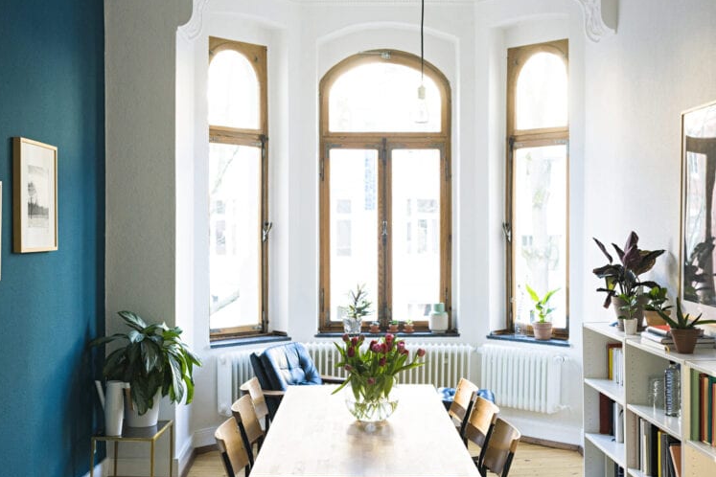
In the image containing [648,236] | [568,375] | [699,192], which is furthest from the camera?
[568,375]

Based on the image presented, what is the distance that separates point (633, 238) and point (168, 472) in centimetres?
351

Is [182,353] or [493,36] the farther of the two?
[493,36]

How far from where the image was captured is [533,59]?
696 centimetres

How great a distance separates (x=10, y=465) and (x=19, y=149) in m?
1.57

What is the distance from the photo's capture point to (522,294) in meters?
7.02

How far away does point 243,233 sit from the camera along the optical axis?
7.09 metres

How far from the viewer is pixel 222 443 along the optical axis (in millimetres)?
3429

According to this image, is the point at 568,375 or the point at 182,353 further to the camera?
the point at 568,375

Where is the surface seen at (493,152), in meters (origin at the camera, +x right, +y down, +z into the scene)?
(1.16, -0.74, 7.05)

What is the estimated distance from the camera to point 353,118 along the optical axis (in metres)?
7.36

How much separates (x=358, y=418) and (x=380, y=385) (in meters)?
0.22

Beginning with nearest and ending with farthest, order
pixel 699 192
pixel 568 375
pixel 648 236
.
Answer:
pixel 699 192 → pixel 648 236 → pixel 568 375

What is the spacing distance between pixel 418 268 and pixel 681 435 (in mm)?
3790

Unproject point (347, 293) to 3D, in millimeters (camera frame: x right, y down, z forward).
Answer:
(-91, 491, 7347)

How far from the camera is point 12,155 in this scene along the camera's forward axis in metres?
4.25

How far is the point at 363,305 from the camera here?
23.6ft

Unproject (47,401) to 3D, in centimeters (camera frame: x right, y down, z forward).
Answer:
(-171, 91, 466)

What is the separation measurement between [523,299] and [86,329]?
3542 mm

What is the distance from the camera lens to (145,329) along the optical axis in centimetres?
537

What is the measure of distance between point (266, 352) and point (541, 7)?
351 centimetres

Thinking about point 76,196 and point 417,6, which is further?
point 417,6

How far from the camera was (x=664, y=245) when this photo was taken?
4749 millimetres
